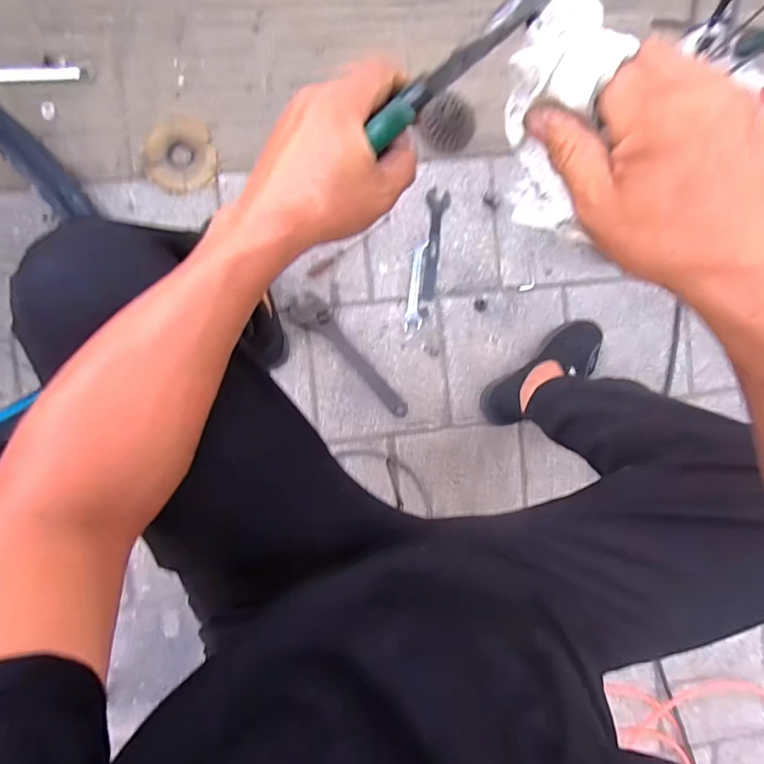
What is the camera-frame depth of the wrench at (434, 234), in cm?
83.9
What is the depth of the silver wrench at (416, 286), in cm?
84.0
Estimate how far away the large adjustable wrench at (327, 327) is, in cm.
82.7
